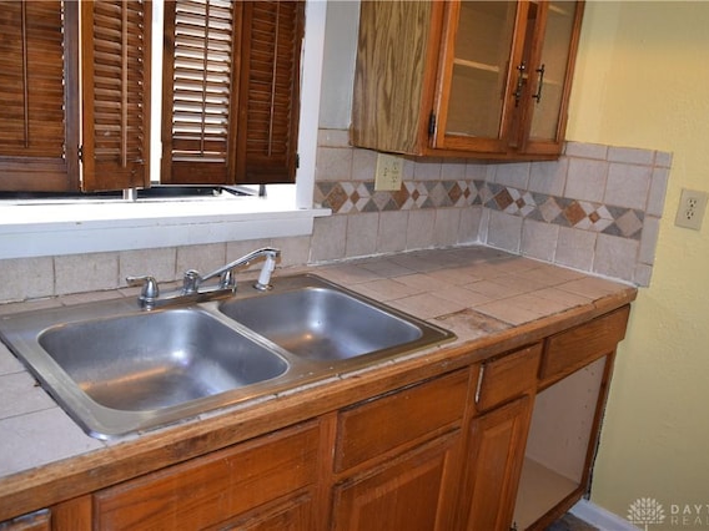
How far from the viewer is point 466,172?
229 centimetres

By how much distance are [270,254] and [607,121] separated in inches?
48.5

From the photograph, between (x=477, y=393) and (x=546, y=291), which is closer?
(x=477, y=393)

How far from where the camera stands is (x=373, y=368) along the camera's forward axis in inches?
47.2

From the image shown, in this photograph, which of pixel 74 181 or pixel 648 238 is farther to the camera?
pixel 648 238

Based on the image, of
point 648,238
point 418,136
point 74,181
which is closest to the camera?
point 74,181

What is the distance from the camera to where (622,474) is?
2.10m

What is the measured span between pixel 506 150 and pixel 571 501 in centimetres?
123

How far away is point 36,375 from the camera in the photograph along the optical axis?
3.39ft

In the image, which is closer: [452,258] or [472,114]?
[472,114]

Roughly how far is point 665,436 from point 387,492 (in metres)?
1.16

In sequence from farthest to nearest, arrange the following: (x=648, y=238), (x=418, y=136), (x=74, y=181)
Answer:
(x=648, y=238) → (x=418, y=136) → (x=74, y=181)

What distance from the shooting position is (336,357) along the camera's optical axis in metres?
1.62

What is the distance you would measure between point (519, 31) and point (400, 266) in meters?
0.77

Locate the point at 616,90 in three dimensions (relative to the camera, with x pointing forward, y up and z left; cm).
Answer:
(199, 57, -85)

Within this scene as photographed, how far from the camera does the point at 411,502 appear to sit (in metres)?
1.38

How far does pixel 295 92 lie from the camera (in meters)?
1.74

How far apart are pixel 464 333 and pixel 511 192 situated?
3.38 feet

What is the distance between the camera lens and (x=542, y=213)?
87.0 inches

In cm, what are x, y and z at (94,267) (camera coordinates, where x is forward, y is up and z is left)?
(145, 0, 60)

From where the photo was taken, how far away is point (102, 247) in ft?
4.72

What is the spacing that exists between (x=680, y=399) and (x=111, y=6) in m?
1.93

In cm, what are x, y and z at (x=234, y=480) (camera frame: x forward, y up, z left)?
(102, -35, 20)
